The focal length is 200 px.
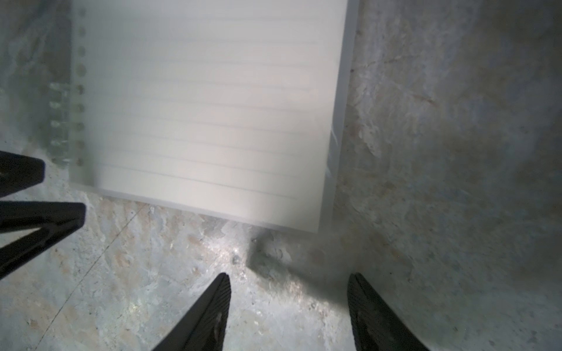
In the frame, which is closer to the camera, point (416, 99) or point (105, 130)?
point (416, 99)

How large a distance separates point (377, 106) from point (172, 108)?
104 millimetres

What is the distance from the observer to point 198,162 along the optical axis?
10.8 cm

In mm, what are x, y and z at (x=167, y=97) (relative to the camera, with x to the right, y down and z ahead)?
(-63, -38, 106)

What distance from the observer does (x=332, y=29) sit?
0.089 m

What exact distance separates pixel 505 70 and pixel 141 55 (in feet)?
0.563

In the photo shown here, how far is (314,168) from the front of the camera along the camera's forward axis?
0.097 meters

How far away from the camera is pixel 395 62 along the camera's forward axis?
87mm

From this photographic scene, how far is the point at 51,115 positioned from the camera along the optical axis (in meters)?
0.124

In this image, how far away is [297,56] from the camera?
0.092m

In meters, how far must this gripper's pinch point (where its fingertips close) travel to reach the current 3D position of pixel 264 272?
0.017

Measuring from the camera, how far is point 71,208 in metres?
0.113

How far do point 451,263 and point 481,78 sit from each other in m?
0.076

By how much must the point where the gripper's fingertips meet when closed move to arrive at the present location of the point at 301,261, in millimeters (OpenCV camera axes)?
(8, -7, 8)

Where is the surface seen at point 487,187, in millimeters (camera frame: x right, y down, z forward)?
(87, 6, 85)

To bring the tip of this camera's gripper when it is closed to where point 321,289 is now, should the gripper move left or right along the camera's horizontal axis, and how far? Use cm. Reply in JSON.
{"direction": "right", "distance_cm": 1.8}

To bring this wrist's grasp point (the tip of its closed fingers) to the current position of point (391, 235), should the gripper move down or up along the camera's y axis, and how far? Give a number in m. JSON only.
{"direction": "up", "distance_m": 0.023}

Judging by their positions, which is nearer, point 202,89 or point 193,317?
point 193,317

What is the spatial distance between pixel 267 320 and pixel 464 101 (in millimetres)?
138

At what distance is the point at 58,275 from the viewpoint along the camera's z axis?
0.138 meters

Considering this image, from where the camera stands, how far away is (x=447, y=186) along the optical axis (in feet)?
0.288

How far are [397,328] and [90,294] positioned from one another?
7.25 inches

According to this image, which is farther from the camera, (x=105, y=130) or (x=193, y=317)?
(x=105, y=130)

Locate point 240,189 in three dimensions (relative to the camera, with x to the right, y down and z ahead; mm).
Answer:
(-24, 8, 105)

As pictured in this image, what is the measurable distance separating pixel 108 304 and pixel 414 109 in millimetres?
210
